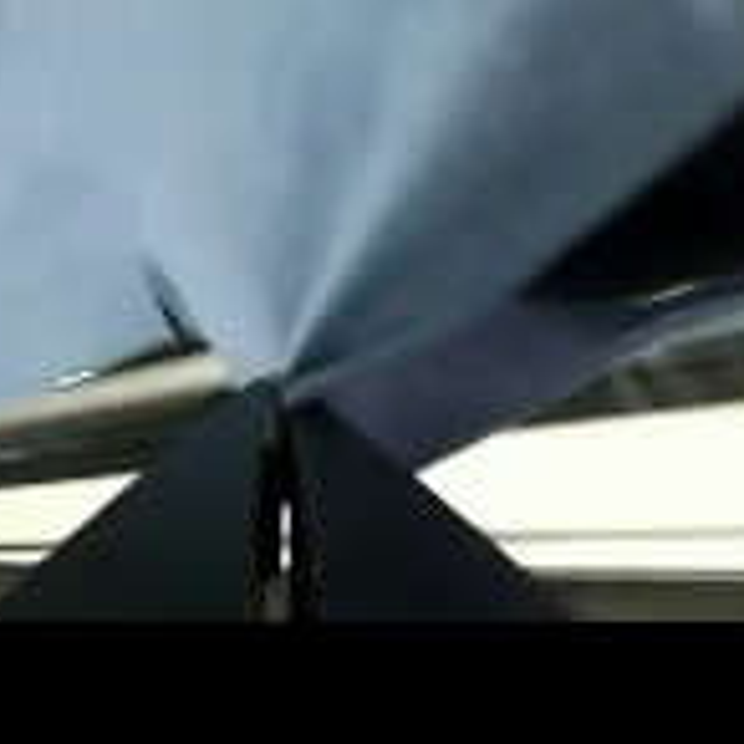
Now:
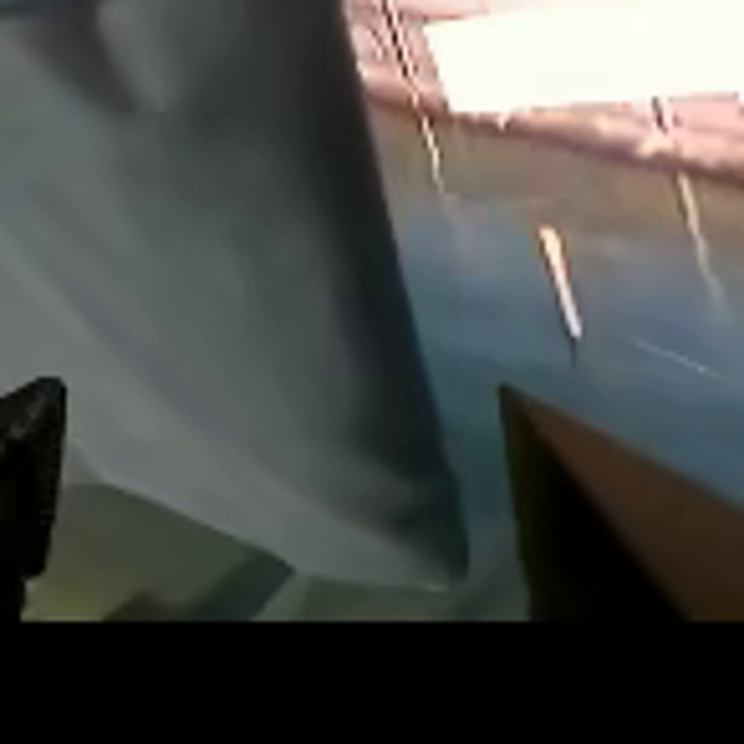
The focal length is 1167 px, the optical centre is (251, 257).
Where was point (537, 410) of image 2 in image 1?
on the gripper
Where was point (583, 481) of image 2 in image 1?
on the gripper
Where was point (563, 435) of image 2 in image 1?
on the gripper
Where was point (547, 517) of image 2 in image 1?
on the gripper
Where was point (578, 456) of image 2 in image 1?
on the gripper
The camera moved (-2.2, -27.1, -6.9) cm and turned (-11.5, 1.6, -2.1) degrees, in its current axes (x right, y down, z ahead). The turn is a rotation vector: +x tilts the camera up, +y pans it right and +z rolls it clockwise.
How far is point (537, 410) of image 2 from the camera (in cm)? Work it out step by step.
In image 1: it moves with the camera, so can't triangulate
Depth by eye ≈ 15.3 cm
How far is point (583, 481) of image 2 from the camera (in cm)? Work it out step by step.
In image 1: it moves with the camera, so can't triangulate
Depth by eye ≈ 13.1 cm
